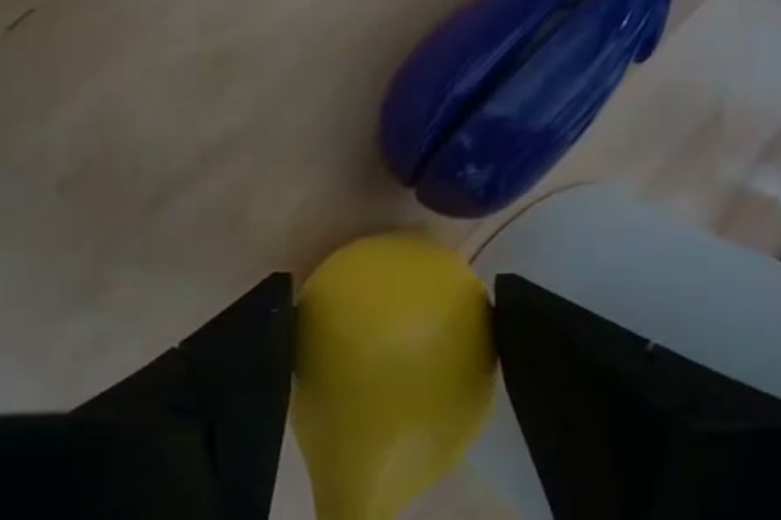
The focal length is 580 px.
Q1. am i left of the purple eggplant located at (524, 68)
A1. Yes

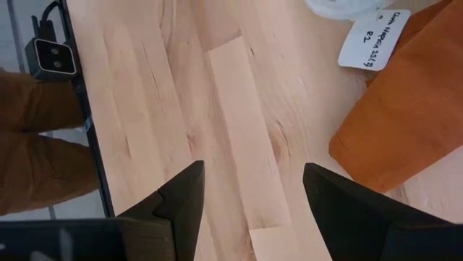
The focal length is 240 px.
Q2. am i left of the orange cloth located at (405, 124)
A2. Yes

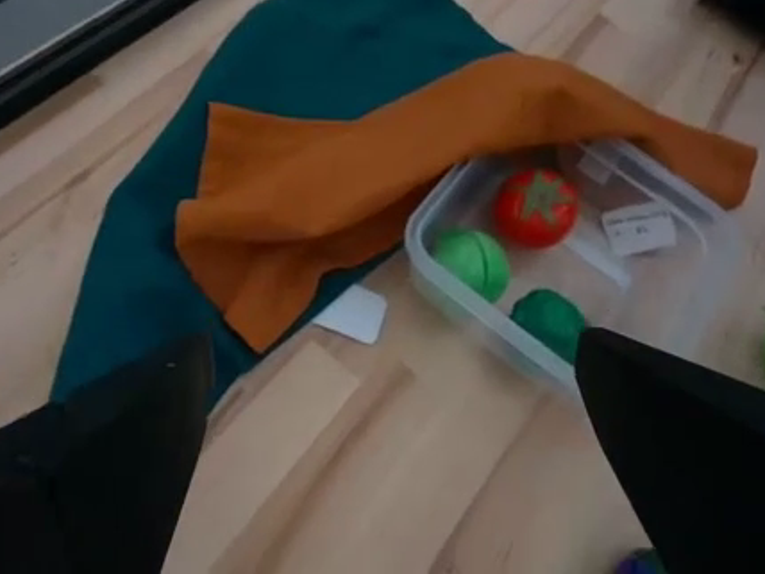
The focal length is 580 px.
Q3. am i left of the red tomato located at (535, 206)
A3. Yes

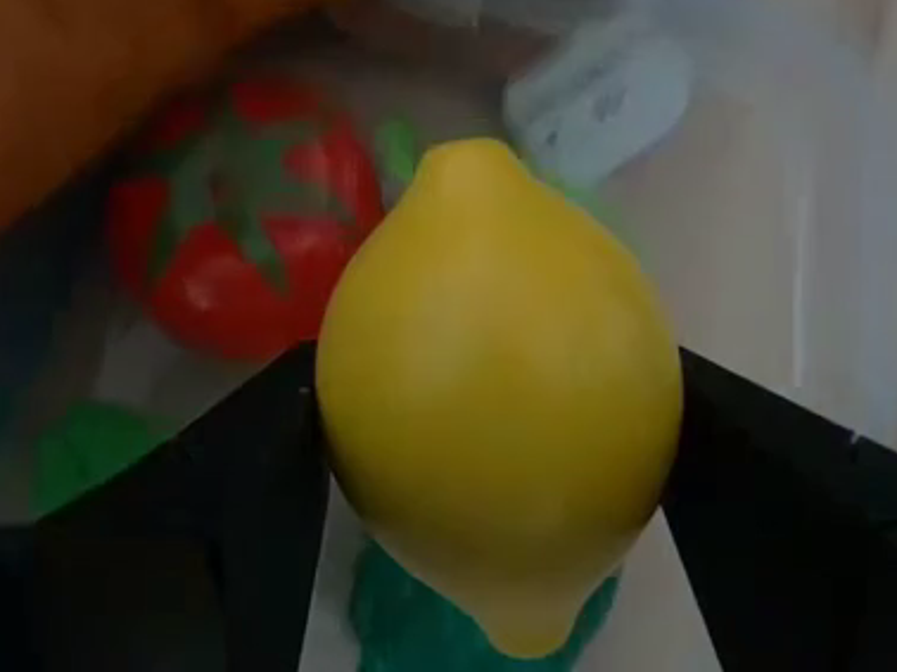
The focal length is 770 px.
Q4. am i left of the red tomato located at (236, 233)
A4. No

